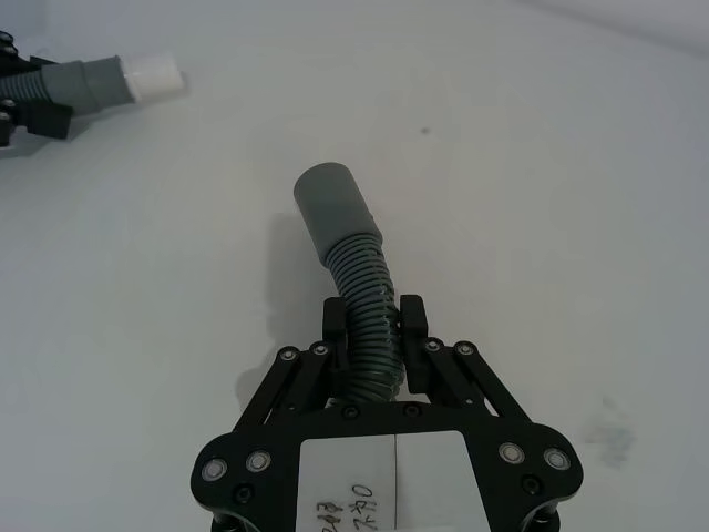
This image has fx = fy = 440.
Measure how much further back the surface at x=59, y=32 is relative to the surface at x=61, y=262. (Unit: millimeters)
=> About 60 millimetres further away.
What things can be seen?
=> Two black grippers, two grey ribbed hoses, one with a white end
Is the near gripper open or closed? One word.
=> Closed
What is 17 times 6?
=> It's 102
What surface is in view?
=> A plain white surface
